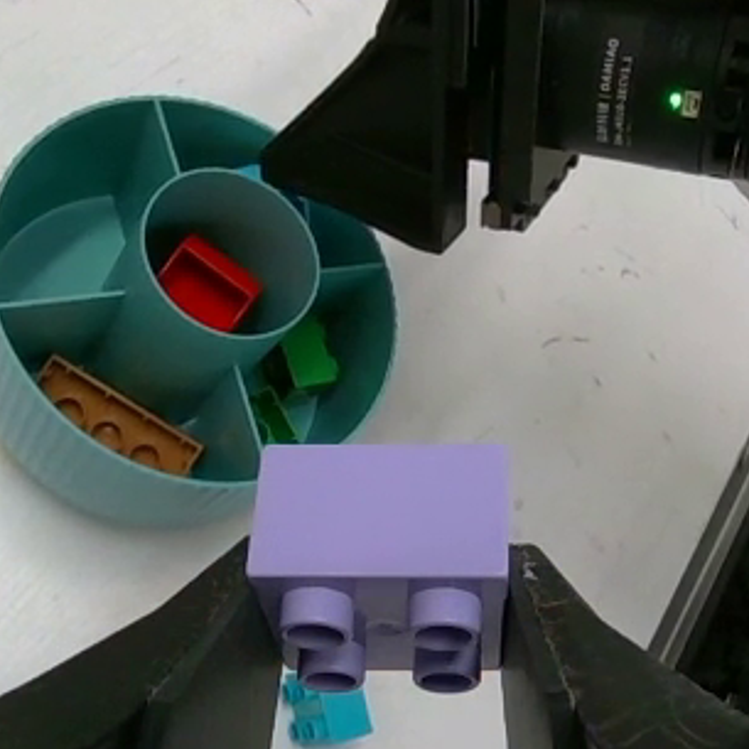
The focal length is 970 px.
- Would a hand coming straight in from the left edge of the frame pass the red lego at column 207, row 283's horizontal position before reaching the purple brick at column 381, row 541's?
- Yes
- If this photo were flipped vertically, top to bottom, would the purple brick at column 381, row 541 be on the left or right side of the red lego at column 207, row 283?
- Right
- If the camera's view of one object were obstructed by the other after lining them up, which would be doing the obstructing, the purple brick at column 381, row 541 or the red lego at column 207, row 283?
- The purple brick
